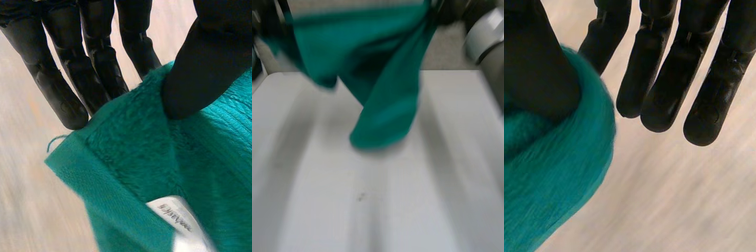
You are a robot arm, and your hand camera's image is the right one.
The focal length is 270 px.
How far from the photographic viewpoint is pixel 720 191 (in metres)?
0.557

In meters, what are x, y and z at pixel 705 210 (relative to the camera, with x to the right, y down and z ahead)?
(0.155, 0.174, 0.552)

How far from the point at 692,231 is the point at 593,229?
215 mm

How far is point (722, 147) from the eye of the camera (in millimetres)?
586

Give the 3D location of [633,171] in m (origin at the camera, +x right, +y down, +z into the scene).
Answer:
(0.008, 0.106, 0.613)

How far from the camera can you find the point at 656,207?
575 millimetres

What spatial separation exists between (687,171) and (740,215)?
0.134m

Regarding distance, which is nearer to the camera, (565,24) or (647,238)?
(647,238)

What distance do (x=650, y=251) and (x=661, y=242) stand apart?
28mm

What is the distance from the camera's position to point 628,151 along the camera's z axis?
2.075ft

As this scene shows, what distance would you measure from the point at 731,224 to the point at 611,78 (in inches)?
17.25

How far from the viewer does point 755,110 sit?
0.595 meters

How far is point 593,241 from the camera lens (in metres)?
0.580

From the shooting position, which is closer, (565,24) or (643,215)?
(643,215)

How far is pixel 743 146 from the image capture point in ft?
1.892

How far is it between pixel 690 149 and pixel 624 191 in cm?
17.6

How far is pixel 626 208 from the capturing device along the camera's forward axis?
588 millimetres

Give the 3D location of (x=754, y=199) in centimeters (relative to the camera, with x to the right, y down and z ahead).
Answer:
(24.9, 14.8, 53.8)

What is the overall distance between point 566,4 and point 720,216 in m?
0.741

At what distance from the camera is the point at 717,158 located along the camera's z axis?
0.581 meters
